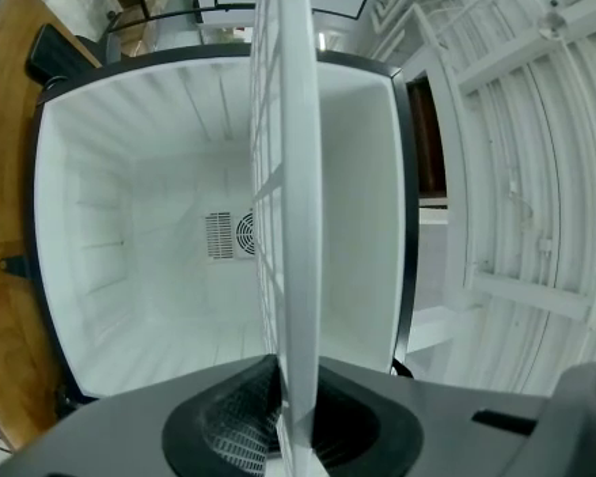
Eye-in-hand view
> Range to the spot at pixel column 375, row 159? In cm, please. Answer in JSON.
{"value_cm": 24}
> Depth-wise, the spot at pixel column 255, row 397 or the spot at pixel column 439, row 105: which comes first? Answer in JSON.
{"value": "spot at pixel column 255, row 397"}
> Estimate the distance that separates the spot at pixel column 352, row 75 and the spot at pixel column 334, row 381. In cm, please. Answer in JSON.
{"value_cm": 29}
> Is it the spot at pixel column 352, row 75 or the spot at pixel column 334, row 381 that's closer to the camera? Answer in JSON.
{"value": "spot at pixel column 334, row 381"}
> Pick the nearer of the spot at pixel column 441, row 358 and the spot at pixel column 247, row 397. Answer in JSON.
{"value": "spot at pixel column 247, row 397"}
> Could you tell me how far apart the spot at pixel column 255, row 397 and the spot at pixel column 441, row 358 really are? In cm, please. Answer in JSON.
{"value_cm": 225}
> how far is it the spot at pixel column 375, row 159 to the spot at pixel column 439, row 105
In cm, please. Answer in JSON.
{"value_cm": 199}
